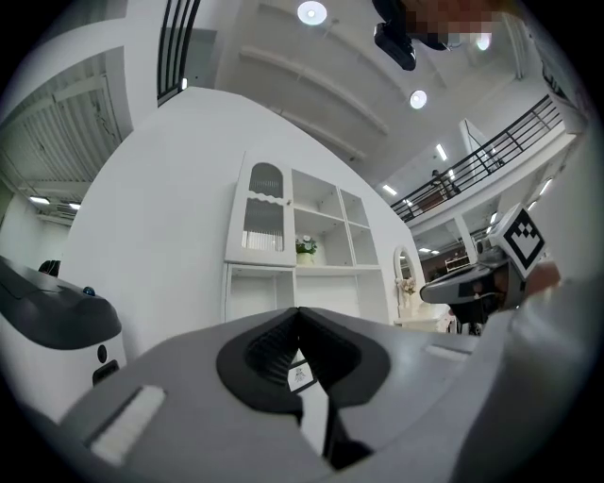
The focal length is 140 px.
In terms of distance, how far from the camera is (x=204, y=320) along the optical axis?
1.802 ft

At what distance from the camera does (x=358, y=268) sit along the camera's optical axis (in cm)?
81.8

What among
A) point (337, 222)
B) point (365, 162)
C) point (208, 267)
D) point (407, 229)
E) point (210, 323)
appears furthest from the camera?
point (365, 162)

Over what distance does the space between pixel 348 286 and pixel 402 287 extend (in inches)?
31.80

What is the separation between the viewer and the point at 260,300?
28.52 inches

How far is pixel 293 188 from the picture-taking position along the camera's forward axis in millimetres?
1039

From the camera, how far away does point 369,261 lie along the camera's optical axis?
1.01 meters

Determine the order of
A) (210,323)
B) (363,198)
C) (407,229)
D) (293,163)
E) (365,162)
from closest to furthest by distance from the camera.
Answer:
(210,323)
(293,163)
(363,198)
(407,229)
(365,162)

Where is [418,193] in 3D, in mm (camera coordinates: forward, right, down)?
(4614, 4796, -1819)

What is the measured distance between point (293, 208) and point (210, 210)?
1.614 ft

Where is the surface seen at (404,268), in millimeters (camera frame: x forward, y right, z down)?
(1751, 1504, 424)

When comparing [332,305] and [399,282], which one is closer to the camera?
[332,305]

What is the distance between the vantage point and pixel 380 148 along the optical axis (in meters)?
4.63

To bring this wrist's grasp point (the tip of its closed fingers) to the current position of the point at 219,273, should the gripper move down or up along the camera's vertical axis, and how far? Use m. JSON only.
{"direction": "down", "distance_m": 0.123}

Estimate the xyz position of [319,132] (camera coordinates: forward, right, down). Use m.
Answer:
(4.286, 0.703, -3.735)

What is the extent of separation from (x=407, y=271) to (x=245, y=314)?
212.0 centimetres

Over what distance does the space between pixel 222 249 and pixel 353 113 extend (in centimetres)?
559.7

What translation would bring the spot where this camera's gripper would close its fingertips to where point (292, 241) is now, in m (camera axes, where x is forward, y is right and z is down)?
(0.533, -0.041, -0.040)

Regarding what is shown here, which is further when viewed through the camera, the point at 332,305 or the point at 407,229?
the point at 407,229

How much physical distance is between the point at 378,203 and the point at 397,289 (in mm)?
1326

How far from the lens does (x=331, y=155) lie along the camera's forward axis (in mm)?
1878

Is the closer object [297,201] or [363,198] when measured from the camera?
[297,201]

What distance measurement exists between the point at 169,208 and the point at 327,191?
1.09 metres

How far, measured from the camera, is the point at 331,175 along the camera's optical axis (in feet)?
5.24

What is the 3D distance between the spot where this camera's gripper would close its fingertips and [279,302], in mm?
656

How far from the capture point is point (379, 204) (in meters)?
2.08

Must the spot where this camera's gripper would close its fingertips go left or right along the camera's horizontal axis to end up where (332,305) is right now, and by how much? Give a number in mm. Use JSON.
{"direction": "right", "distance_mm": 224}
